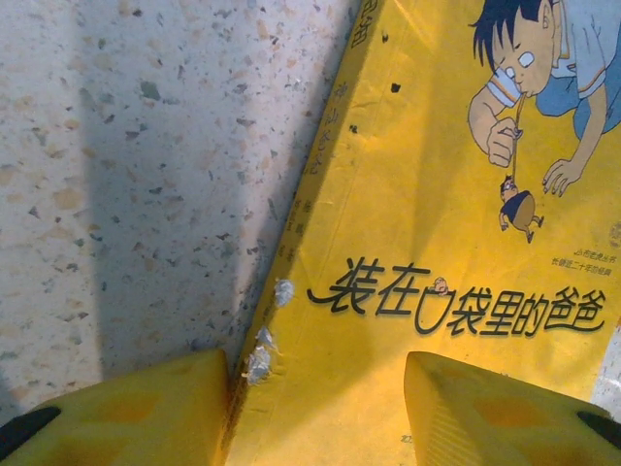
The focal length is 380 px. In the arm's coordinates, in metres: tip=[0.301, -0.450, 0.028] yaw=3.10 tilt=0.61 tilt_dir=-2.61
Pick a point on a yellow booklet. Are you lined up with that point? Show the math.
Yellow booklet: at (453, 227)
Where the gripper would land if lowered straight down: (314, 370)
Offset right in the picture ~ 0.044 m
Offset up in the picture ~ 0.033 m
Picture right, in the arm's axes = (cos(yaw), sin(yaw)) = (cos(3.10), sin(3.10)) = (-0.999, 0.042)
Picture up, in the arm's axes = (-sin(yaw), cos(yaw)) = (-0.042, -0.999)
Move = offset right * picture right + offset up * picture up = 0.044 * (-0.999, 0.042) + 0.033 * (-0.042, -0.999) = (-0.045, -0.031) m
Target = tip + move = (0.301, -0.450) + (-0.045, -0.031) = (0.256, -0.481) m
Length of the move = sqrt((-0.045)**2 + (-0.031)**2) = 0.055 m
Lined up (within 0.02 m)? 0.055 >= 0.02, so no
